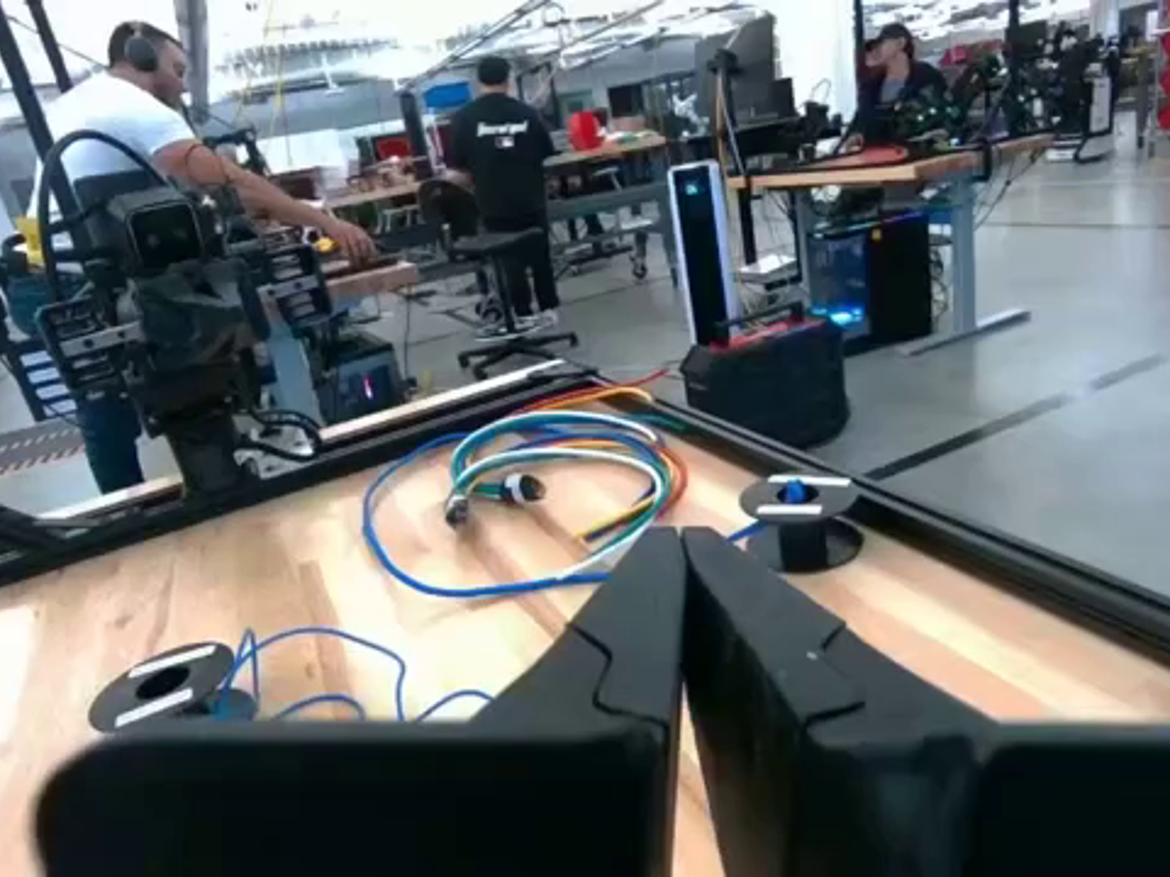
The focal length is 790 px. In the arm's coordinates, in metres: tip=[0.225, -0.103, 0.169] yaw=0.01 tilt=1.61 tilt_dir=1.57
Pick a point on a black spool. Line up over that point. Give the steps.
Black spool: pixel (803, 539)
Spot straight below the gripper: below the picture
Gap right in the picture ≈ 0.073 m
Gap up in the picture ≈ 0.306 m
Picture right, in the arm's axes = (cos(yaw), sin(yaw)) = (cos(0.01), sin(0.01)) = (1.000, 0.010)
Picture up, in the arm's axes = (-sin(yaw), cos(yaw)) = (-0.010, 1.000)
Move = gap right × picture right + gap up × picture up = 0.073 × (1.000, 0.010) + 0.306 × (-0.010, 1.000) = (0.070, 0.307) m
Target = tip + move = (0.225, -0.103) + (0.070, 0.307) = (0.295, 0.204) m
Length of the move = √(0.070² + 0.307²) = 0.315 m
Lined up before moving (within 0.02 m)? 0.315 ≥ 0.02, so no
